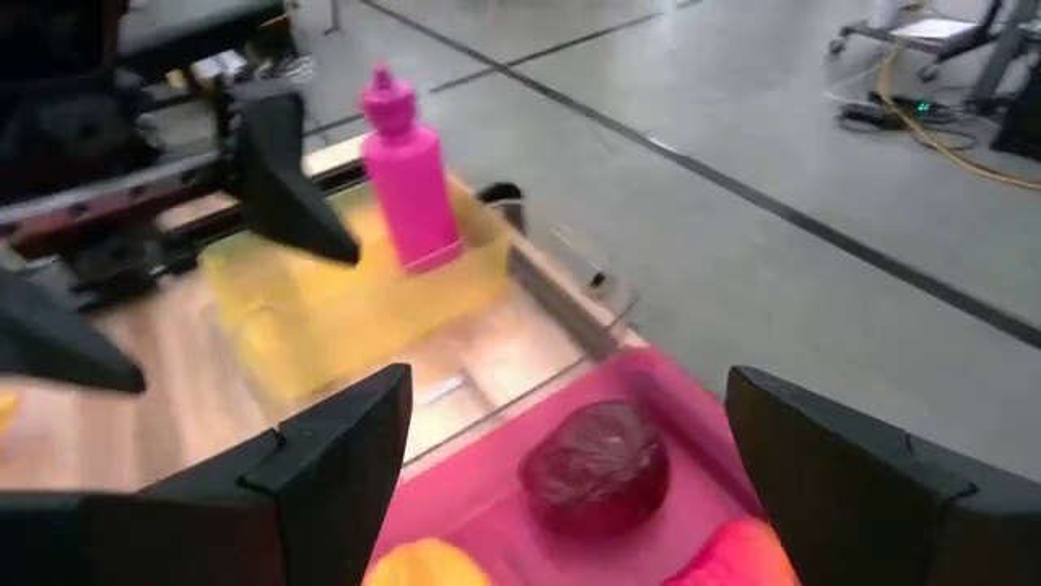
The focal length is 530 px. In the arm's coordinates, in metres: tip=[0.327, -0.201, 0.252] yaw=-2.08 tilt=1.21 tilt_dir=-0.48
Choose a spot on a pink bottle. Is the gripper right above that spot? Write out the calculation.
Pink bottle: at (402, 145)
Spot straight below the gripper: below the picture
Gap right in the picture ≈ -0.127 m
Gap up in the picture ≈ 0.371 m
Picture right, in the arm's axes = (cos(yaw), sin(yaw)) = (cos(-2.08), sin(-2.08)) = (-0.487, -0.873)
Picture up, in the arm's axes = (-sin(yaw), cos(yaw)) = (0.873, -0.487)
Move = gap right × picture right + gap up × picture up = -0.127 × (-0.487, -0.873) + 0.371 × (0.873, -0.487) = (0.386, -0.070) m
Goal = tip + move = (0.327, -0.201) + (0.386, -0.070) = (0.713, -0.271) m
Length of the move = √(0.386² + (-0.070)²) = 0.392 m
Lined up (within 0.02 m)? 0.392 ≥ 0.02, so no
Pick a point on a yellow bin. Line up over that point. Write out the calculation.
Yellow bin: at (316, 316)
Spot straight below the gripper: below the picture
Gap right in the picture ≈ -0.194 m
Gap up in the picture ≈ 0.236 m
Picture right, in the arm's axes = (cos(yaw), sin(yaw)) = (cos(-2.08), sin(-2.08)) = (-0.487, -0.873)
Picture up, in the arm's axes = (-sin(yaw), cos(yaw)) = (0.873, -0.487)
Move = gap right × picture right + gap up × picture up = -0.194 × (-0.487, -0.873) + 0.236 × (0.873, -0.487) = (0.301, 0.054) m
Goal = tip + move = (0.327, -0.201) + (0.301, 0.054) = (0.628, -0.147) m
Length of the move = √(0.301² + 0.054²) = 0.306 m
Lined up before moving (within 0.02 m)? 0.306 ≥ 0.02, so no
